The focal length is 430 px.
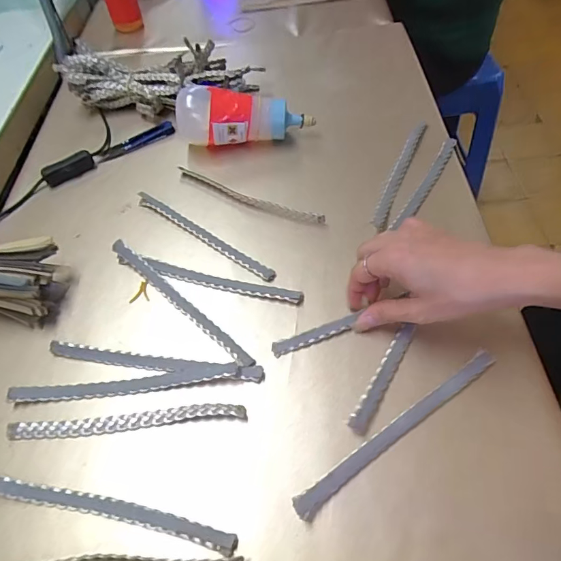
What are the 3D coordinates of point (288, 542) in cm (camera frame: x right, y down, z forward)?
(0.5, 17.6, 28.6)

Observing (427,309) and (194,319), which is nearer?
(427,309)

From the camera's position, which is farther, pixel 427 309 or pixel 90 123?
pixel 90 123

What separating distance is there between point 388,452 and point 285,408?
3.27 inches

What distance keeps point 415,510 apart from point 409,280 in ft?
0.52

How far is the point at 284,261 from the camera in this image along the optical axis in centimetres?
41.8

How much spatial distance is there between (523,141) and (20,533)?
1.75 meters

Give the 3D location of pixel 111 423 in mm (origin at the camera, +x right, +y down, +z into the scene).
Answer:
(-134, 114, 339)

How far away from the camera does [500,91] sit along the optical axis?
3.467ft

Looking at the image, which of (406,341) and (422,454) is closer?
(422,454)

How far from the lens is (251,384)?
0.35 metres

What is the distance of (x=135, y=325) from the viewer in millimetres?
391

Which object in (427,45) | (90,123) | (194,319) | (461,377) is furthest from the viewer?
(427,45)

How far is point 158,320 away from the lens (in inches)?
15.45

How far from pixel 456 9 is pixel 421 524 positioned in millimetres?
916

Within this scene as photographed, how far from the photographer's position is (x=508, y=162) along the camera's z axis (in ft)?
4.89

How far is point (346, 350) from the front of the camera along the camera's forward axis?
36.0 centimetres

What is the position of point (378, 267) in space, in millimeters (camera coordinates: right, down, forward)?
(74, -10, 322)

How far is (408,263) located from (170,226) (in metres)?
0.26

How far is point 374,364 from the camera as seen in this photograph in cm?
35.2

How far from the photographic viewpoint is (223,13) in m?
0.83

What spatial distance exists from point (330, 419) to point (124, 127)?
0.48m

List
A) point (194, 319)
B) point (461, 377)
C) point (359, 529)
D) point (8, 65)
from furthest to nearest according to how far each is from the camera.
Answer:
point (8, 65) → point (194, 319) → point (461, 377) → point (359, 529)
